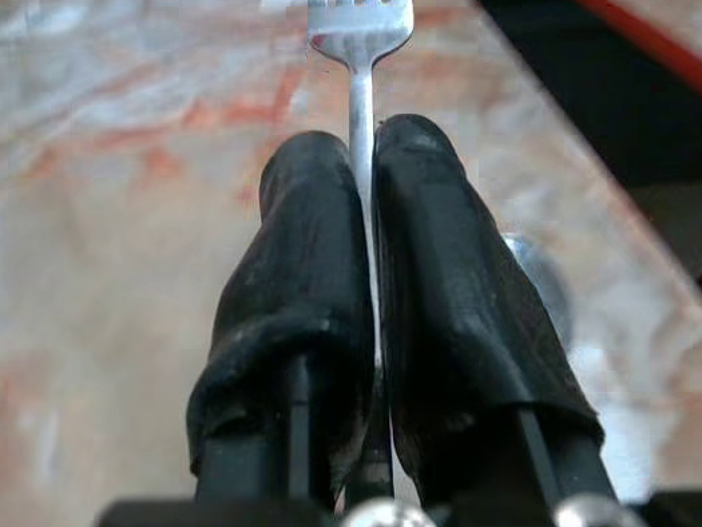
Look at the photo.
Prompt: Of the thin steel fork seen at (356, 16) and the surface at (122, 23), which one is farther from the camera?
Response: the surface at (122, 23)

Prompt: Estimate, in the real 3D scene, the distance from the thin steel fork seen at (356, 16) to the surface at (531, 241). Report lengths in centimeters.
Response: 14.2 cm

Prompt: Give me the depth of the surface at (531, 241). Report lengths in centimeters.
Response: 22.5 cm

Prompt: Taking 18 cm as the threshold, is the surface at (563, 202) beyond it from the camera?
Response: yes

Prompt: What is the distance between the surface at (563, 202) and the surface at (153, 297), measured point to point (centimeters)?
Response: 18.2 cm

